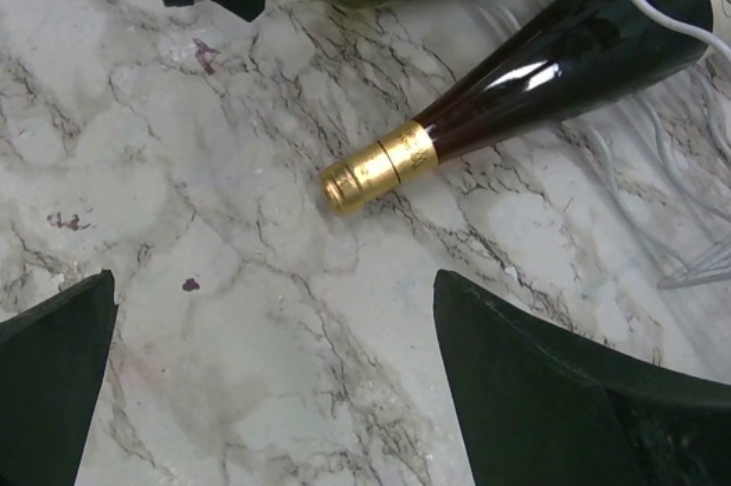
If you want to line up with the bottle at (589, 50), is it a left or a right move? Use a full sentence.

Relative to the end effector, the bottle at (589, 50) falls on the right.

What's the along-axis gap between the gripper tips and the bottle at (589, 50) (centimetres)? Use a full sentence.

Only counting the approach direction, the bottle at (589, 50) is forward of the fingertip plane by 17.0 cm.

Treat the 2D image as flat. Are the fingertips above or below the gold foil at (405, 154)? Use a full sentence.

In the 2D image, the fingertips are below the gold foil at (405, 154).

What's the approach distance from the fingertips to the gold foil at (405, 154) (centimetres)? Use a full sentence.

Depth-wise, along the approach, the gold foil at (405, 154) lies in front of the fingers by 13.2 cm.

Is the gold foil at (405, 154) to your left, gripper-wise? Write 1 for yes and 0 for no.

0

